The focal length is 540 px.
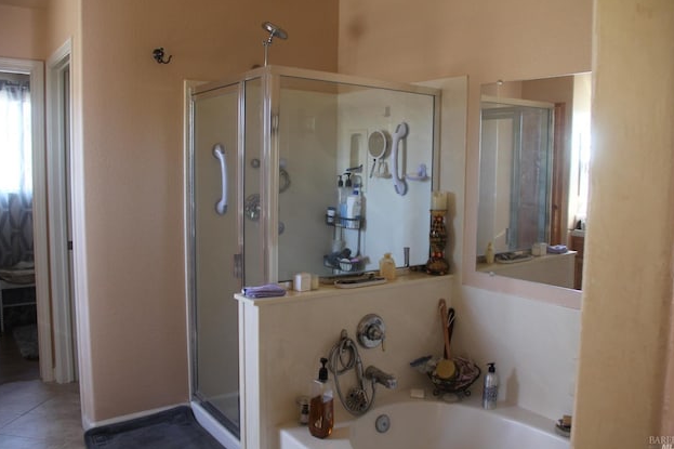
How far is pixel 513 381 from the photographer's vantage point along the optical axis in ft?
7.81

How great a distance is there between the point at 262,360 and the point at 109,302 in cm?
112

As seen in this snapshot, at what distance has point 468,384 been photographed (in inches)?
96.0

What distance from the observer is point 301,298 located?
7.09 feet

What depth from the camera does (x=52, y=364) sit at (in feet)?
11.9

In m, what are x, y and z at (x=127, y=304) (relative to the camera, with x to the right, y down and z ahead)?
(-1.10, 0.42, 2.84)

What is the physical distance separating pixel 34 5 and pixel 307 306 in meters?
2.65

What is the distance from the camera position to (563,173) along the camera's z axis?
2.17 m

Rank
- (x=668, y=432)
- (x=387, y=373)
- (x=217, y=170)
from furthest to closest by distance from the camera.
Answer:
(x=217, y=170), (x=387, y=373), (x=668, y=432)

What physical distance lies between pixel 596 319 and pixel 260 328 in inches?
67.3

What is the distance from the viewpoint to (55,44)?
3.12 metres

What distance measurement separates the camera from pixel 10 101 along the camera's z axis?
4.85 metres

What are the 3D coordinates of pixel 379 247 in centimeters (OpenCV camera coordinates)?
(22, 12, 285)

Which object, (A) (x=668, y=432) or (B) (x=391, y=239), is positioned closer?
(A) (x=668, y=432)

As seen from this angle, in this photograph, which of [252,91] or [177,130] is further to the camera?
[177,130]

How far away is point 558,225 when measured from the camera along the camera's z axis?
86.1 inches

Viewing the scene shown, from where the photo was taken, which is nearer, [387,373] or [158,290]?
[387,373]

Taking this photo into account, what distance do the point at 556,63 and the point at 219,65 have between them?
68.3 inches

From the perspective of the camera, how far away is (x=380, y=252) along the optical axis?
9.25 feet

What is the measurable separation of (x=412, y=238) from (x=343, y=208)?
443 millimetres

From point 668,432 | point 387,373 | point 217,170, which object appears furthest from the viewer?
point 217,170

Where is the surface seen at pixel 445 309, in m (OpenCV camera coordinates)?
(0.52, 0.41, 2.61)

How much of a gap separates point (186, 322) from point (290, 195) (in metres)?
1.02
